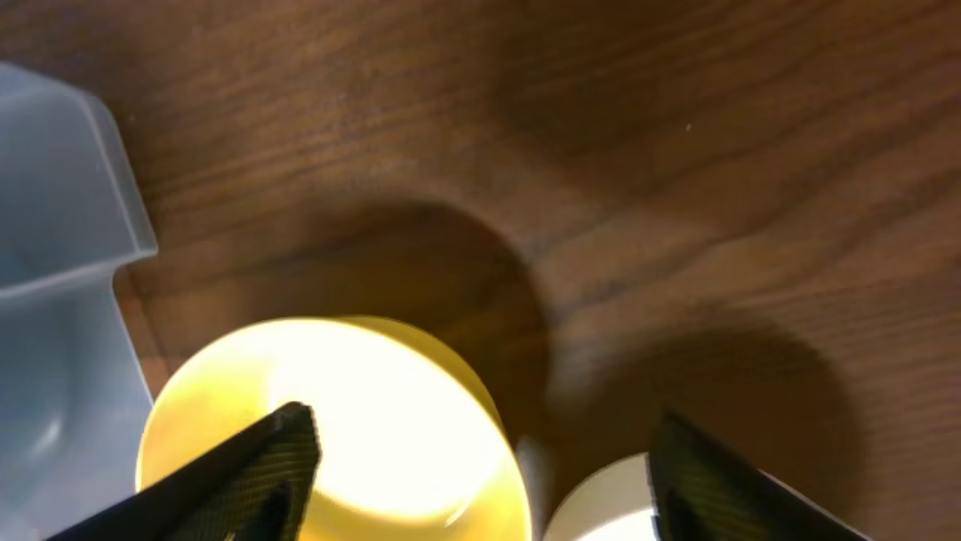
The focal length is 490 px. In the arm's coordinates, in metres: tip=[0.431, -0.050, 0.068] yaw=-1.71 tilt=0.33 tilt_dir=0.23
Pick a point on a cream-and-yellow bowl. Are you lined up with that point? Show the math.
Cream-and-yellow bowl: pixel (418, 480)
Spot straight below the gripper: (503, 340)
Error right in the image ≈ -0.032 m
Error up in the image ≈ -0.057 m
Image right, in the arm's axes = (cos(yaw), sin(yaw)) = (cos(-1.71), sin(-1.71)) = (-0.139, -0.990)
Image up, in the arm's axes = (-sin(yaw), cos(yaw)) = (0.990, -0.139)
Move = error right · image right + error up · image up = -0.032 · (-0.139, -0.990) + (-0.057) · (0.990, -0.139) = (-0.052, 0.040) m
Target = tip + move = (0.431, -0.050) + (-0.052, 0.040) = (0.379, -0.010) m
Length of the move = √((-0.052)² + 0.040²) = 0.066 m
Lined up (within 0.02 m)? 0.066 ≥ 0.02, so no
